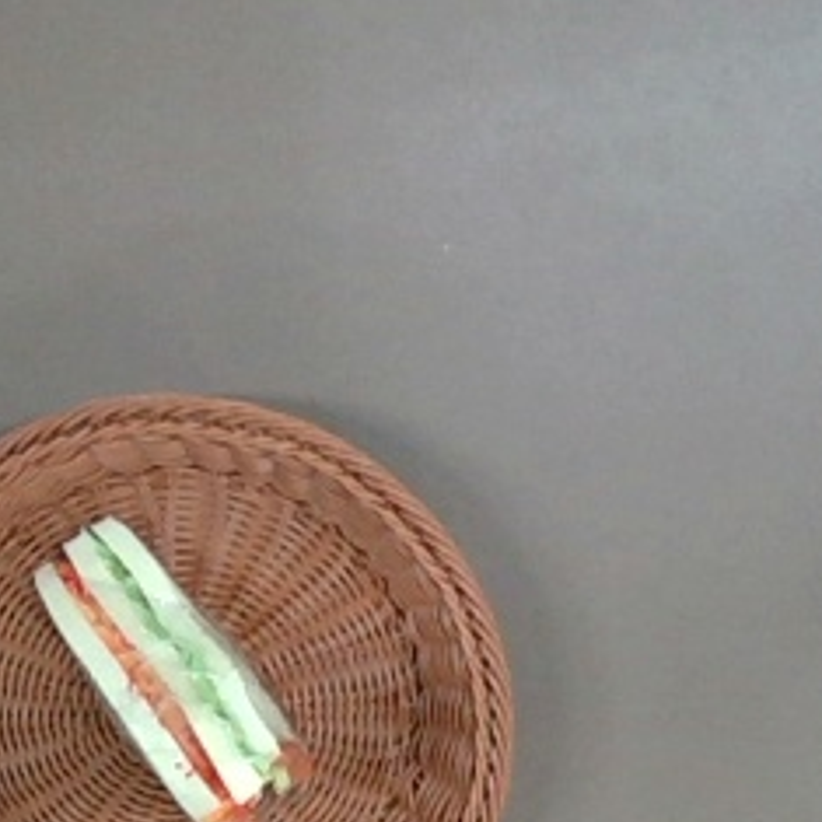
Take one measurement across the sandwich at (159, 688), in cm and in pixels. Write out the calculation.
Real span ≈ 5.3 cm
Edges: (116, 721), (225, 639)
Span in pixels = sqrt((225 - 116)^2 + (721 - 639)^2) = 136 px
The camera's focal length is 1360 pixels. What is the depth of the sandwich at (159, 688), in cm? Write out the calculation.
Depth = focal length * real span / span in pixels = 1360 * 5.3 / 136 = 53.0 cm
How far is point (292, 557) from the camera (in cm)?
61.6
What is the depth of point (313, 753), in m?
0.626
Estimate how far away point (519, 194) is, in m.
0.620
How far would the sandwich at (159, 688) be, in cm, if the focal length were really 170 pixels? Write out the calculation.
Depth = focal length * real span / span in pixels = 170 * 5.3 / 136 = 6.6 cm
